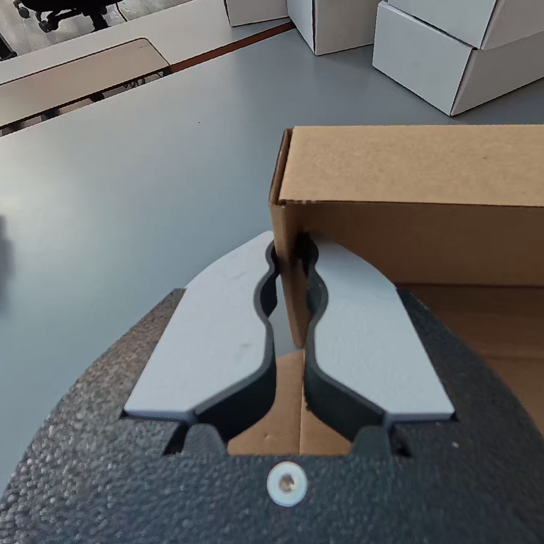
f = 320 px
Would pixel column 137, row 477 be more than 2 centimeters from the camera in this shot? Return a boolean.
True
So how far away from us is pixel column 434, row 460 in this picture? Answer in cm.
About 5.5 centimeters.
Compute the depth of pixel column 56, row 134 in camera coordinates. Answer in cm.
I'd say 31.3 centimeters.
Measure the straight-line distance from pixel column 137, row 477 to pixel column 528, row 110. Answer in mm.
Roughly 347 millimeters.
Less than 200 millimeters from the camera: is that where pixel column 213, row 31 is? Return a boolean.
False
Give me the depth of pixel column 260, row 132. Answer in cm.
27.9 centimeters from the camera.
